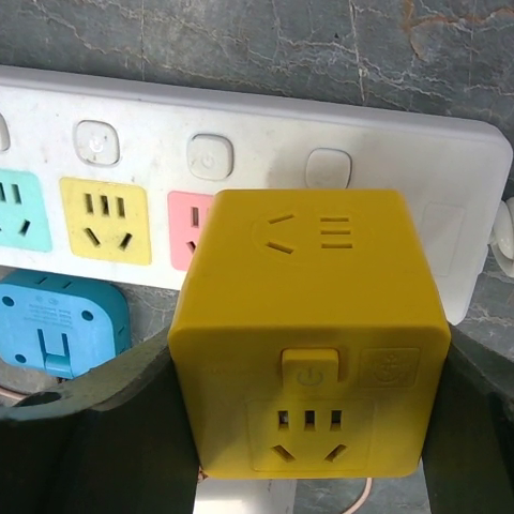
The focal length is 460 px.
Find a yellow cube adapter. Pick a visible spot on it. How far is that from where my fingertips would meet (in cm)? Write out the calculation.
Where the fingertips would meet: pixel (311, 310), depth ≈ 15.0 cm
Yellow cube adapter: pixel (307, 336), depth ≈ 9.4 cm
Ahead = object depth - fingertip depth = 9.4 - 15.0 = -5.6 cm
Right of the fingertips ≈ 0.0 cm
Down from the fingertips ≈ -0.1 cm
Total distance = √(ahead² + right² + down²) = √((-5.6)² + 0.0² + (-0.1)²) = 5.6 cm
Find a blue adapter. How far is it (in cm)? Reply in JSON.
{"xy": [59, 315], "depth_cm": 22.2}
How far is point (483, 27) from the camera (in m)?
0.162
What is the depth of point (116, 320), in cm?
22.4
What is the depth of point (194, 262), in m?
0.110
